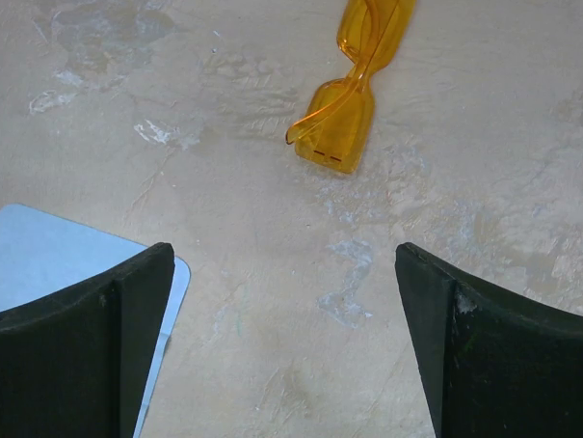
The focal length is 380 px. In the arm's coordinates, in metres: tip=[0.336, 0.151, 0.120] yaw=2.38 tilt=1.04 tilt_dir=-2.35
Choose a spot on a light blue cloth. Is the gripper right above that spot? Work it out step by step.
Light blue cloth: pixel (48, 255)
Where the gripper would land: (282, 257)
Error right in the image ≈ -0.155 m
Error up in the image ≈ 0.002 m
Image right, in the arm's axes = (cos(yaw), sin(yaw)) = (cos(2.38), sin(2.38)) = (-0.724, 0.690)
Image up, in the arm's axes = (-sin(yaw), cos(yaw)) = (-0.690, -0.724)
Move = error right × image right + error up × image up = -0.155 × (-0.724, 0.690) + 0.002 × (-0.690, -0.724) = (0.111, -0.108) m
Target = tip + move = (0.336, 0.151) + (0.111, -0.108) = (0.447, 0.043) m
Distance to move = √(0.111² + (-0.108)²) = 0.155 m
Lined up (within 0.02 m)? 0.155 ≥ 0.02, so no
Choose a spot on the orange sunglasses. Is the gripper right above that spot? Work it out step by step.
Orange sunglasses: pixel (357, 81)
Where the gripper would land: (282, 257)
Error right in the image ≈ 0.052 m
Error up in the image ≈ 0.118 m
Image right, in the arm's axes = (cos(yaw), sin(yaw)) = (cos(2.38), sin(2.38)) = (-0.724, 0.690)
Image up, in the arm's axes = (-sin(yaw), cos(yaw)) = (-0.690, -0.724)
Move = error right × image right + error up × image up = 0.052 × (-0.724, 0.690) + 0.118 × (-0.690, -0.724) = (-0.119, -0.050) m
Target = tip + move = (0.336, 0.151) + (-0.119, -0.050) = (0.217, 0.101) m
Distance to move = √((-0.119)² + (-0.050)²) = 0.129 m
Lined up (within 0.02 m)? 0.129 ≥ 0.02, so no
